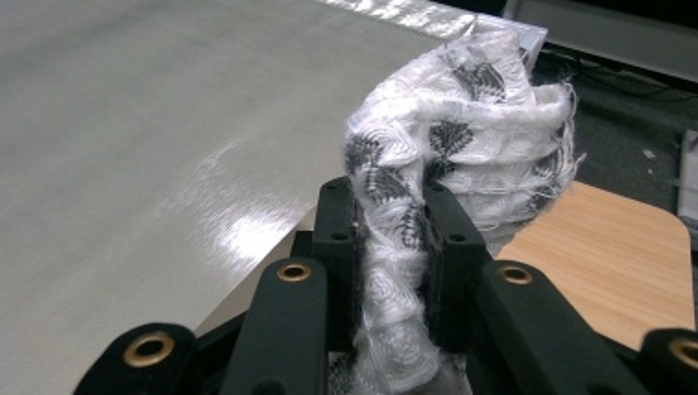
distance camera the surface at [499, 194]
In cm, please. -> Close to 11.0 cm.
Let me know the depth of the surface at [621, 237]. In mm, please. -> The depth is 358 mm.
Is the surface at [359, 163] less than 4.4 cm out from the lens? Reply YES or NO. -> NO.
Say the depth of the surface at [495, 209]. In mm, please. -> It's roughly 111 mm from the lens.
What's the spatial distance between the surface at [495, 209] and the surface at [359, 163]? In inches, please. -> roughly 1.7 in
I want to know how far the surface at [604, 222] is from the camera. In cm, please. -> Maybe 36.9 cm.
